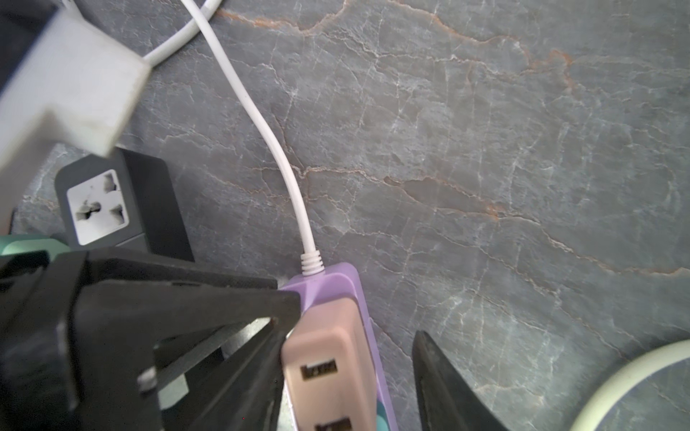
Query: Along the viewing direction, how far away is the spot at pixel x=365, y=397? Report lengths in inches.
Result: approx. 3.3 in
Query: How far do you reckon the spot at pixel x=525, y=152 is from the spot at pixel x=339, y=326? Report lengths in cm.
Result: approx. 15.0 cm
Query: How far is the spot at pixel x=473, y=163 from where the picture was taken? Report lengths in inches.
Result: approx. 6.1 in
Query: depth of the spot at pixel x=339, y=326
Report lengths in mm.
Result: approx. 87 mm
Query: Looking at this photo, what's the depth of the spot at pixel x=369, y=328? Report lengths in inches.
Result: approx. 5.8 in
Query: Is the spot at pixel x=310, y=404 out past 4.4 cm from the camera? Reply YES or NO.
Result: YES
